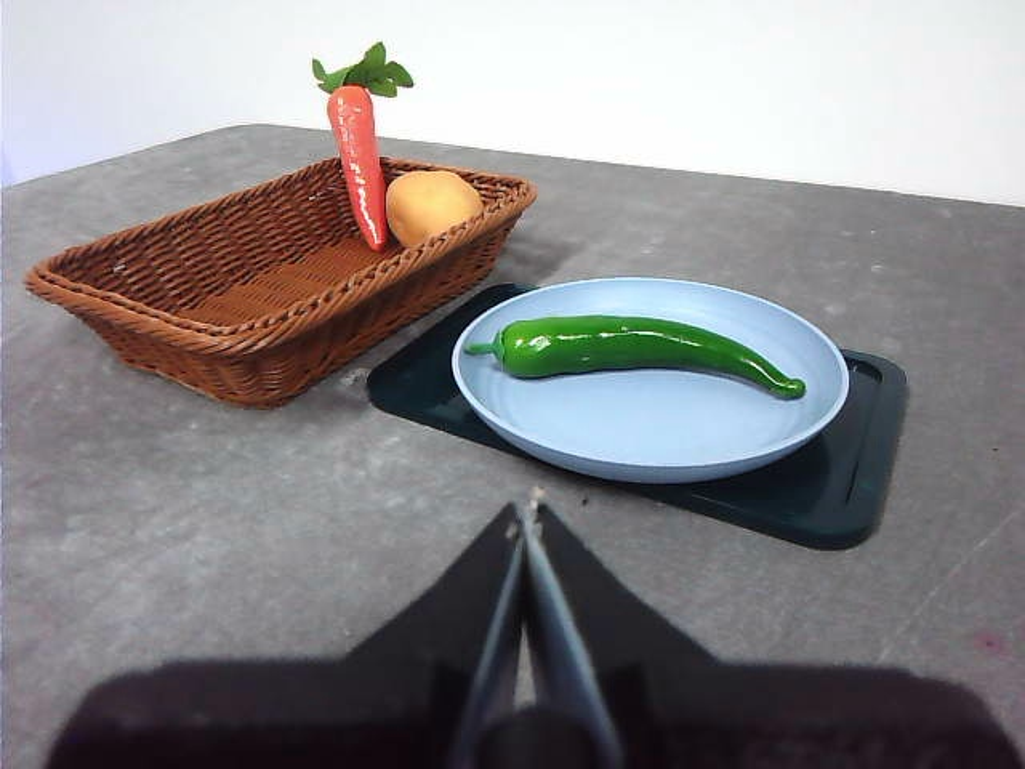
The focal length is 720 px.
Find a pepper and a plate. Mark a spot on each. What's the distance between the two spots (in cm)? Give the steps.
Pepper: at (639, 348), depth ≈ 39.1 cm
Plate: at (639, 423), depth ≈ 36.2 cm
Gap in the image plane ≈ 3.9 cm
Depth gap = 39.1 − 36.2 = 2.9 cm
Total distance = √(gap in the image plane² + depth gap²) = √(3.9² + 2.9²) = 4.9 cm
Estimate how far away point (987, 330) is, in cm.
44.7
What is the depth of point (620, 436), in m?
0.353
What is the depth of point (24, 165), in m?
1.142
